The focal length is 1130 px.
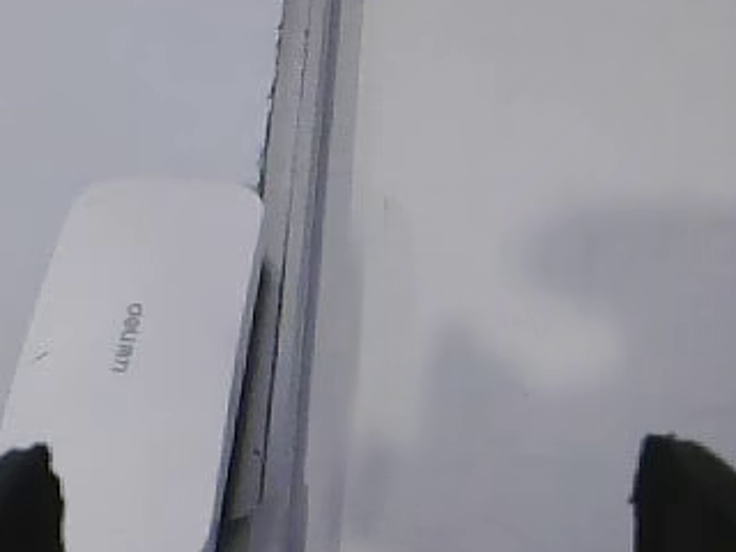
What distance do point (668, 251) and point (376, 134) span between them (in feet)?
0.37

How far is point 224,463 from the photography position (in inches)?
12.09

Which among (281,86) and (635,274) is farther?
(281,86)

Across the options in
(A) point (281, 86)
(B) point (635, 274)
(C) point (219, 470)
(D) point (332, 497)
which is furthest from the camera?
(A) point (281, 86)

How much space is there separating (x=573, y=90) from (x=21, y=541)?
0.35 meters

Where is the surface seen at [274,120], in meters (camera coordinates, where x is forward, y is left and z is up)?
(0.409, 0.034, 0.056)

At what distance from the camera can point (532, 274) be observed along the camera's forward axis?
38.0 centimetres

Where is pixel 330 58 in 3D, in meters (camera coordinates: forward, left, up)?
(0.442, 0.015, 0.085)

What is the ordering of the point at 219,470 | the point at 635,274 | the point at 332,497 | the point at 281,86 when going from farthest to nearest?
1. the point at 281,86
2. the point at 635,274
3. the point at 332,497
4. the point at 219,470

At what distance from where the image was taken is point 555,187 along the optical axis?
0.40 meters

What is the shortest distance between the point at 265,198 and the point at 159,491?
0.414 ft

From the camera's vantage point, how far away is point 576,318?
369 millimetres

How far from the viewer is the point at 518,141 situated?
41.4cm

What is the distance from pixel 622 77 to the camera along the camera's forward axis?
0.43m

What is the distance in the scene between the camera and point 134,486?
297 mm

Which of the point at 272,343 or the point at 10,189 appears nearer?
the point at 272,343

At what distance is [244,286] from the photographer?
0.33 m

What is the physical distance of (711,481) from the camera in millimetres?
106

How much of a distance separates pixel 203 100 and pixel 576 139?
13.8 centimetres

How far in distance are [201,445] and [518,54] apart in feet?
0.71

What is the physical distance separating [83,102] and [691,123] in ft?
0.74

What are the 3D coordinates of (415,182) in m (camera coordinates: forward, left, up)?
(0.406, -0.017, 0.034)
